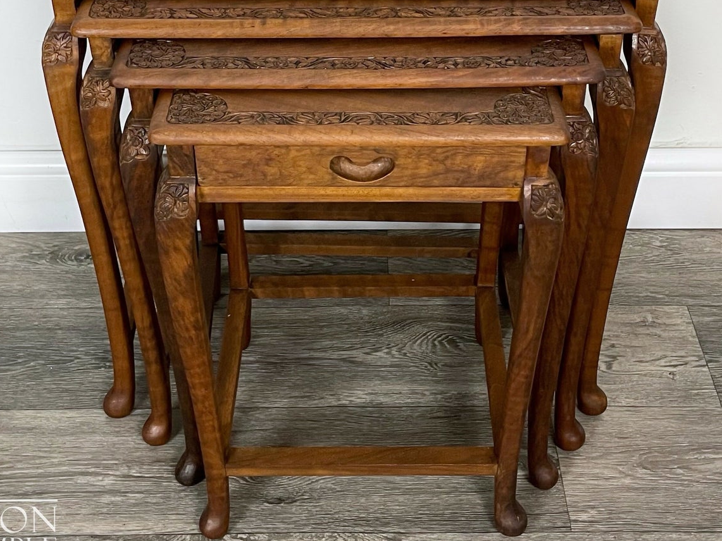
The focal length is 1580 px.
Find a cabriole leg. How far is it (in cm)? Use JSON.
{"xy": [91, 210], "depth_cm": 158.7}
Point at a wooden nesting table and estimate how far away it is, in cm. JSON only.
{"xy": [371, 38], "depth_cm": 146.1}
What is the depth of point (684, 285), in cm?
192.9
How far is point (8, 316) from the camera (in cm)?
187.1
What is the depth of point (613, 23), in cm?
143.2
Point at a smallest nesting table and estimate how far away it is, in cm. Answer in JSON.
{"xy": [362, 171], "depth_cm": 138.8}
